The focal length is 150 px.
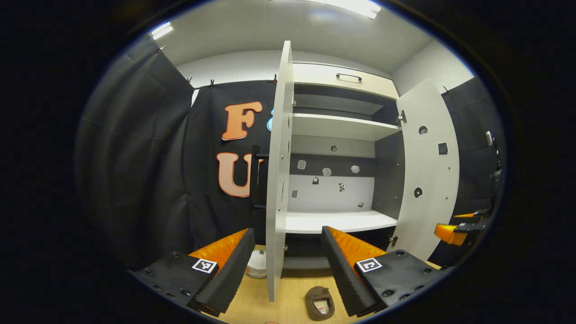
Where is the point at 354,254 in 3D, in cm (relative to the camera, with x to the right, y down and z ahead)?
(5.2, 7.8, 8.1)

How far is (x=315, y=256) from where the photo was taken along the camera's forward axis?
0.466 meters

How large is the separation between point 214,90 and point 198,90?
0.660 ft

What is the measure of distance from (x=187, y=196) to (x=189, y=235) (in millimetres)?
354

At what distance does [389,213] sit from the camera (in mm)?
491

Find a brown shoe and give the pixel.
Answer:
(319, 303)

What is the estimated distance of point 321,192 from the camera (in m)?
0.783

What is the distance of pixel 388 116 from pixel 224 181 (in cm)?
110.5

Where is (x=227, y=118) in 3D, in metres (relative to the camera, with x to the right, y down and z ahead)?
(-0.464, -0.402, 1.003)

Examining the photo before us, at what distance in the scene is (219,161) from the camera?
95.4cm

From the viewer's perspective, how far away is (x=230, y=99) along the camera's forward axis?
1.032 meters

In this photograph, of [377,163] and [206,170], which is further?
[206,170]

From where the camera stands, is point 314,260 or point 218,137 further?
point 218,137

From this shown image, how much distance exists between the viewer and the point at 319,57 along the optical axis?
120.6 cm

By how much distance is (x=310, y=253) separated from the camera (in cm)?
49.9

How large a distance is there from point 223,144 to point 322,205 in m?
0.826

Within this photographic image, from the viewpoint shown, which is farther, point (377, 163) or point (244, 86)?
point (244, 86)

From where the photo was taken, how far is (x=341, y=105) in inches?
29.12
